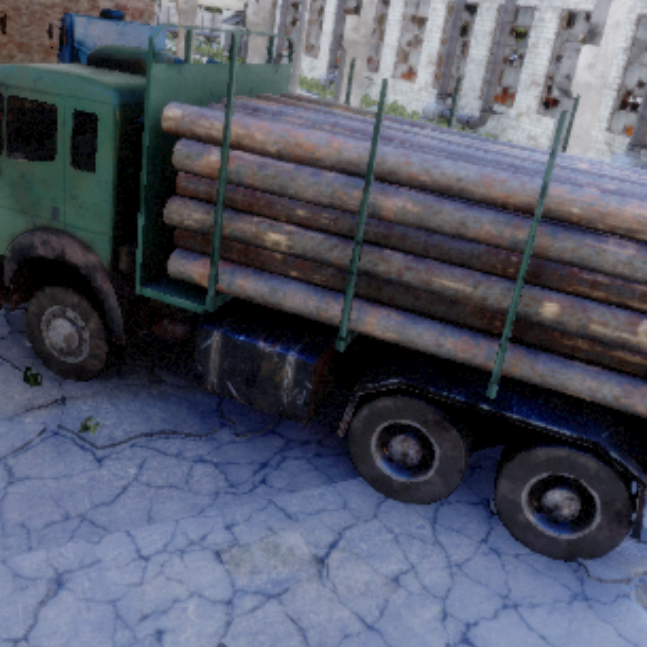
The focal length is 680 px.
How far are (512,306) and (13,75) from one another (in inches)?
231

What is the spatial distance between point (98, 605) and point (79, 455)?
2026 millimetres

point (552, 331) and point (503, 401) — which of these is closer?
point (552, 331)

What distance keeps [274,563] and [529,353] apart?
2.97 metres

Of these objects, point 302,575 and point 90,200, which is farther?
point 90,200

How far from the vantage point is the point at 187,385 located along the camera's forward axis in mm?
8902

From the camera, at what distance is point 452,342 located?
6.29 m

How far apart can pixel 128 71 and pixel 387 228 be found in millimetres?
3934

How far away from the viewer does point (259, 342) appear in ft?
23.3

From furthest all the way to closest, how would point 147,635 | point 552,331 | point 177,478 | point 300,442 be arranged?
point 300,442, point 177,478, point 552,331, point 147,635

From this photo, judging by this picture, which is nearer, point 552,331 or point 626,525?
point 552,331

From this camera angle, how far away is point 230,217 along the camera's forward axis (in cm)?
671

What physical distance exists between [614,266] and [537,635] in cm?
322

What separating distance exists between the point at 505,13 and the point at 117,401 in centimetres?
3263

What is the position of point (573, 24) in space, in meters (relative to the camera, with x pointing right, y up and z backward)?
(19.80, 23.84, -51.91)

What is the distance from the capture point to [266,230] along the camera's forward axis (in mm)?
6590

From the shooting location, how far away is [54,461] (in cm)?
717

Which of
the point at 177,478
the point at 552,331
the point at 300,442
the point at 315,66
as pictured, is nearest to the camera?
the point at 552,331

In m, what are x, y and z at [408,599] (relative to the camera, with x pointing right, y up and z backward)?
(0.75, -2.40, -6.21)

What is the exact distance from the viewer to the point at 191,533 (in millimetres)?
6542

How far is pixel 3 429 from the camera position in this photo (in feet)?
24.4

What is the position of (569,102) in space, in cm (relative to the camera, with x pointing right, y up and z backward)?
(378, 342, -1017)

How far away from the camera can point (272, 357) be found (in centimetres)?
707
